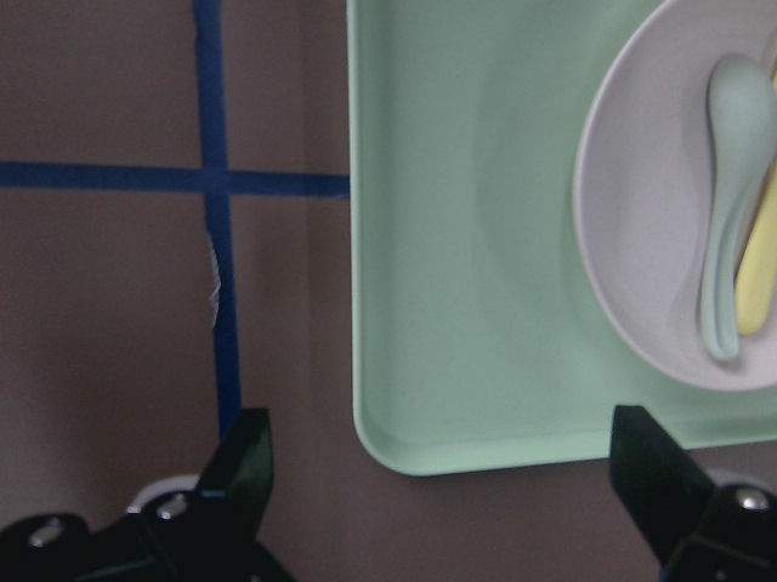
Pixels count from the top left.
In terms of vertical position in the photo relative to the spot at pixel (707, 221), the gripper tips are further down.
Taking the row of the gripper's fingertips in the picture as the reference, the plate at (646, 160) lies above it.
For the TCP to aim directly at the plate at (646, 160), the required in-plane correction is 9.9cm to the right and 7.5cm up.
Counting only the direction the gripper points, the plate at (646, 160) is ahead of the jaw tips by 12.0cm.
